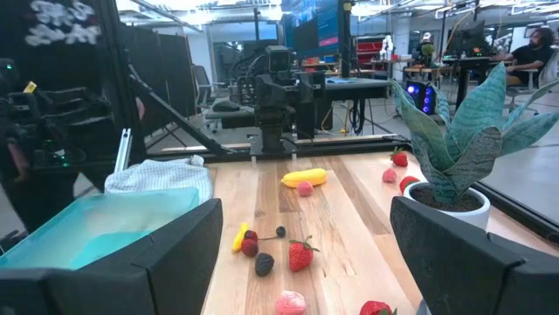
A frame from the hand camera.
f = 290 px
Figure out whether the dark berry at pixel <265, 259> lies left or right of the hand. Left, as far as I can tell.
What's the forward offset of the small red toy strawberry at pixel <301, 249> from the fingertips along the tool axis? 7.8 inches in the pointing direction.
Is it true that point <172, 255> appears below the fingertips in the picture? Yes.
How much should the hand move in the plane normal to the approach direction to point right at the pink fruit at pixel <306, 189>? Move 1.5 inches right and 7.4 inches down.
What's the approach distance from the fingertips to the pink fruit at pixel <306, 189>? Approximately 15.4 inches.
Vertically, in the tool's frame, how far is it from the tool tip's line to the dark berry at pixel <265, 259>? Jog 7.2 inches down.
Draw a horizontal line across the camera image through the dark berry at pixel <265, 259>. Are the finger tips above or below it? In the camera image, the finger tips are above the dark berry at pixel <265, 259>.
